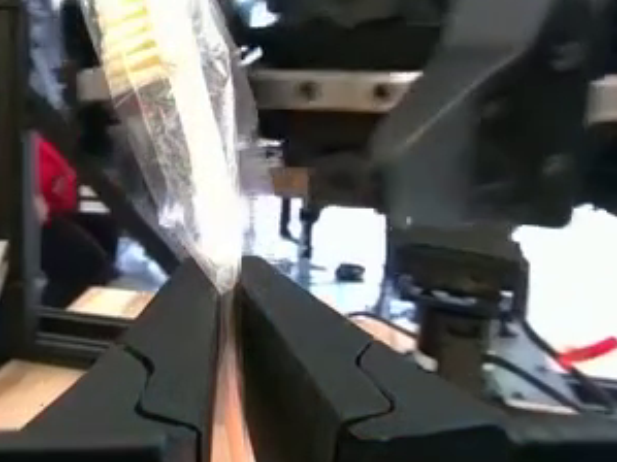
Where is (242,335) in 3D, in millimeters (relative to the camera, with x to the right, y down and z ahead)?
(-10, 15, 97)

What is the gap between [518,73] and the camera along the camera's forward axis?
0.154 m

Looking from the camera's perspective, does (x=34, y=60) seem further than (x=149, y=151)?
Yes

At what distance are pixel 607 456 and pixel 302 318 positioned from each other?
0.157 feet

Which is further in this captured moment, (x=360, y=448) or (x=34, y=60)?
(x=34, y=60)

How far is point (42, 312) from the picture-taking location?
57.4 cm

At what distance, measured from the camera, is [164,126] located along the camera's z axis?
10.1cm

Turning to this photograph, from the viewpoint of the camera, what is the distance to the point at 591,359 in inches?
23.70

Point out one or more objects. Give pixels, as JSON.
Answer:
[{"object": "clear wrapper", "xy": [145, 9]}]

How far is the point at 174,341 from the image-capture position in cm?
7.4

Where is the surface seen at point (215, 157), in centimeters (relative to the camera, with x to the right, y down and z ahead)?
(-1.5, -1.2, 10.4)

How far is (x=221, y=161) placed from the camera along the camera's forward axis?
0.344 feet

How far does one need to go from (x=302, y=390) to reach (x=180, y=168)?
0.141 feet

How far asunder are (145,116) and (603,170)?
0.405 ft

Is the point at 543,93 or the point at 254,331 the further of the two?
the point at 543,93

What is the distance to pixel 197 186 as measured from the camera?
10.3 centimetres

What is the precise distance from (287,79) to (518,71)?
0.061m

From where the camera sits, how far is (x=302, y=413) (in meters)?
0.074
